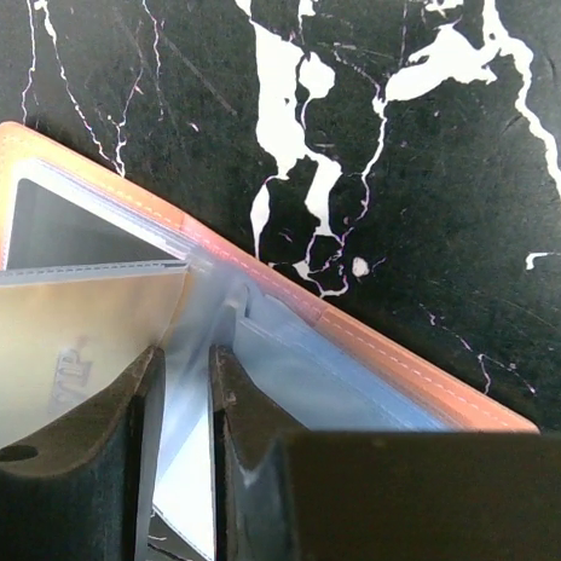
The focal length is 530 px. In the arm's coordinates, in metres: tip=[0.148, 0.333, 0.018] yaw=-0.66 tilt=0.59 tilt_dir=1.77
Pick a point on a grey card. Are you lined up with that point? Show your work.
Grey card: pixel (61, 223)
Spot straight below the gripper: (186, 353)
Error right in the image ≈ -0.040 m
Error up in the image ≈ 0.034 m
Image right, in the arm's axes = (cos(yaw), sin(yaw)) = (cos(-0.66), sin(-0.66)) = (0.790, -0.613)
Image up, in the arm's axes = (-sin(yaw), cos(yaw)) = (0.613, 0.790)
Move = error right · image right + error up · image up = -0.040 · (0.790, -0.613) + 0.034 · (0.613, 0.790) = (-0.011, 0.051) m
Goal = tip + move = (0.148, 0.333) + (-0.011, 0.051) = (0.137, 0.384) m
Length of the move = √((-0.011)² + 0.051²) = 0.052 m
Lined up (within 0.02 m)? 0.052 ≥ 0.02, so no
